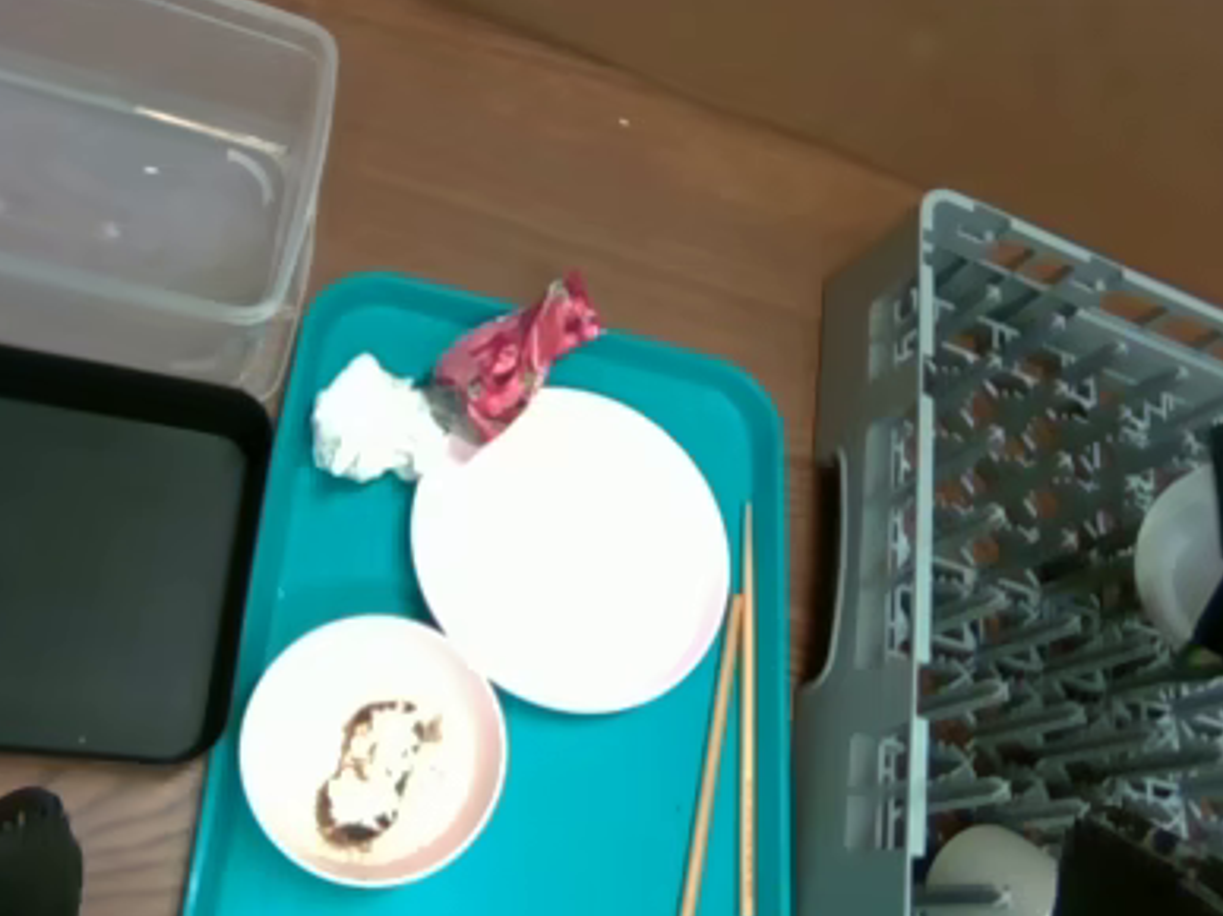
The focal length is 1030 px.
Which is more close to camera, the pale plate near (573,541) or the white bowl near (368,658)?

That would be the white bowl.

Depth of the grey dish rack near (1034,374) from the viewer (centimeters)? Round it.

About 75 cm from the camera.

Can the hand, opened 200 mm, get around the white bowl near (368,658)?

Yes

